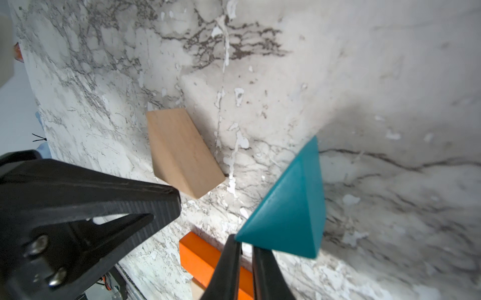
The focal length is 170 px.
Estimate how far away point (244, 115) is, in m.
0.10
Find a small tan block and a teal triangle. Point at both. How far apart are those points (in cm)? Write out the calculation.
Small tan block: at (186, 166), depth ≈ 10.0 cm
Teal triangle: at (271, 228), depth ≈ 7.3 cm
Difference across the image ≈ 5.1 cm
Depth difference = 10.0 - 7.3 = 2.7 cm
Straight-line distance = sqrt(difference across the image^2 + depth difference^2) = sqrt(5.1^2 + 2.7^2) = 5.8 cm
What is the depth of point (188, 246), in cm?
14.3
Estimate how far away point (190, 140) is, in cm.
11.1
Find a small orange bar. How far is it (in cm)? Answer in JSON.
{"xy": [199, 254], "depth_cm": 13.7}
